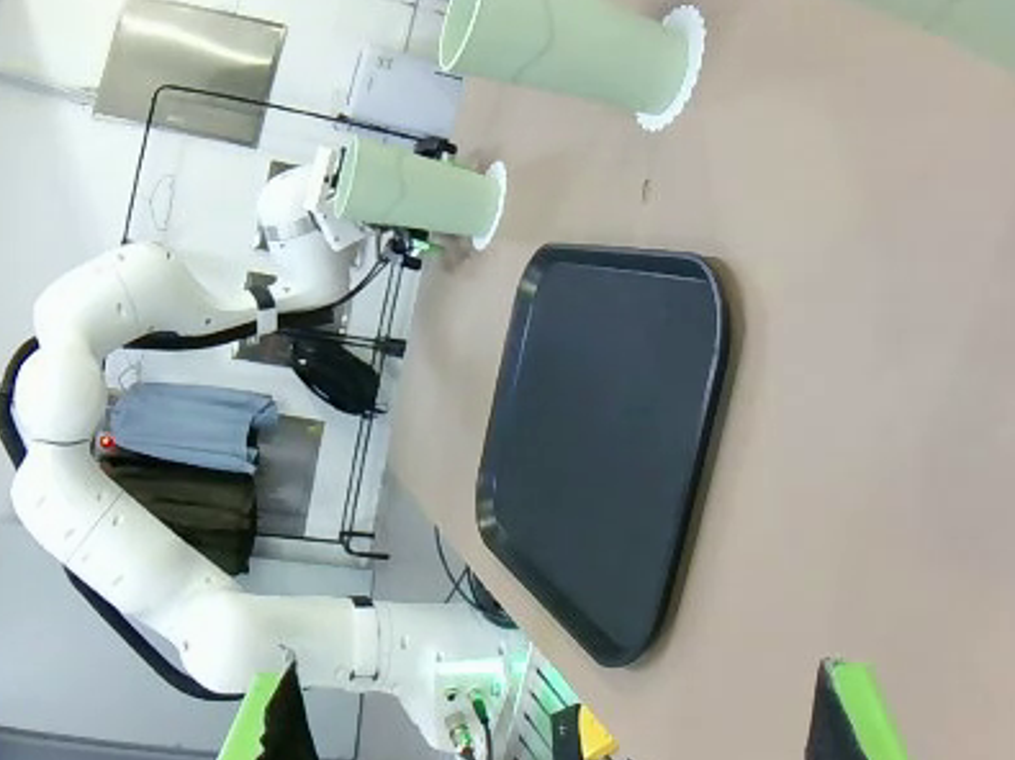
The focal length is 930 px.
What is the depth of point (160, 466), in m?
4.014
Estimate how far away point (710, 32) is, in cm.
58.4
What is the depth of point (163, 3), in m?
3.754
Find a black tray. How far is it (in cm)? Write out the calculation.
Position in the image: (615, 355)
Edge pixels: (560, 620), (637, 251)
Span in the image = sqrt((637 - 560)^2 + (620 - 251)^2) = 377 px
Physical span ≈ 26.4 cm
Depth = focal length * physical span / span in the image = 930 * 26.4 / 377 = 65.1 cm
